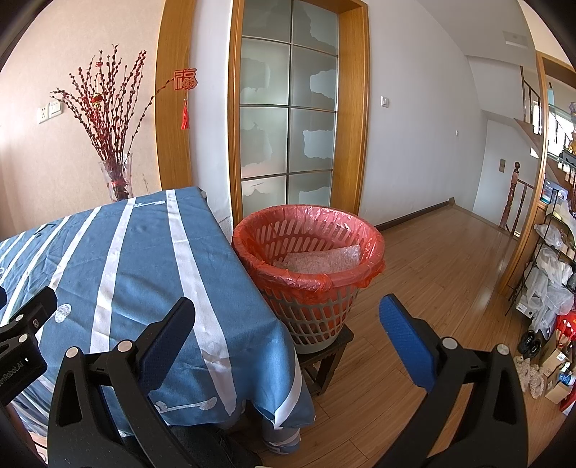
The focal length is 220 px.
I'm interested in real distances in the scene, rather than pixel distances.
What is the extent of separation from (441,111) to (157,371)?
311.1cm

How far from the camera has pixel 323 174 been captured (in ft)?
5.928

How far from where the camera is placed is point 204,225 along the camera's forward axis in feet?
1.361

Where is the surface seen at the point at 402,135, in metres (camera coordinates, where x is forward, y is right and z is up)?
(1.702, 1.055, 0.908)

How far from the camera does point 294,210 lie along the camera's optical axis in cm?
52.9

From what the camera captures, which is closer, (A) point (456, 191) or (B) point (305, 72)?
(B) point (305, 72)

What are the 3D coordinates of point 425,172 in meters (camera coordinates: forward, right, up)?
(2.173, 1.621, 0.725)

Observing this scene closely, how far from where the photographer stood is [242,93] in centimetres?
119.3

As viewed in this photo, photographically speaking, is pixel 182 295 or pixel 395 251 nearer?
pixel 182 295

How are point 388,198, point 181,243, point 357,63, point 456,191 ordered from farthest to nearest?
point 456,191 > point 388,198 > point 357,63 > point 181,243

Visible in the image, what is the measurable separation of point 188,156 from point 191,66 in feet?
1.502

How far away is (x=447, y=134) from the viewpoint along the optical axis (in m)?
2.183

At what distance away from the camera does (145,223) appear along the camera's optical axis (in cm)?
41.8

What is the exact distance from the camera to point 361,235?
1.524 ft

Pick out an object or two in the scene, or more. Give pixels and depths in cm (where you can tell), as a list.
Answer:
- cluttered rack (551, 281)
- red plastic bag (310, 220): 53.8 cm
- frosted glass door (288, 119)
- grey lattice trash basket (317, 317): 37.5 cm

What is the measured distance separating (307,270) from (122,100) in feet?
2.581

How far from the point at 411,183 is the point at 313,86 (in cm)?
143.6

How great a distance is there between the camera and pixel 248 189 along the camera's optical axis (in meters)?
1.531
